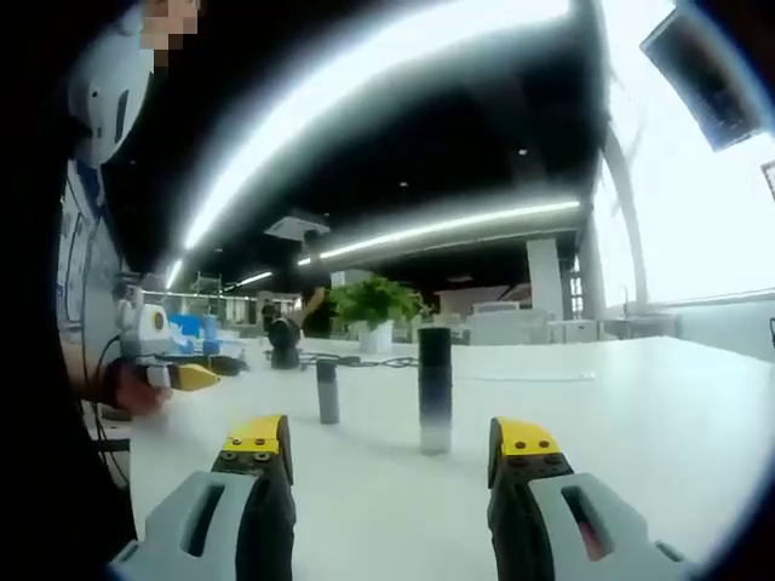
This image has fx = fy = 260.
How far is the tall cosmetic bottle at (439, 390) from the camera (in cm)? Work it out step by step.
Actual span ≈ 2.9 cm
Edge pixels: (419, 390), (451, 390)
Apparent span = 451 - 419 = 32 px
Distance = focal length × actual span / apparent span = 260 × 2.9 / 32 = 23.6 cm
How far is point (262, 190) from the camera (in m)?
2.79
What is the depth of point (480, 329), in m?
1.48
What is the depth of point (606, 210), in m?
2.44
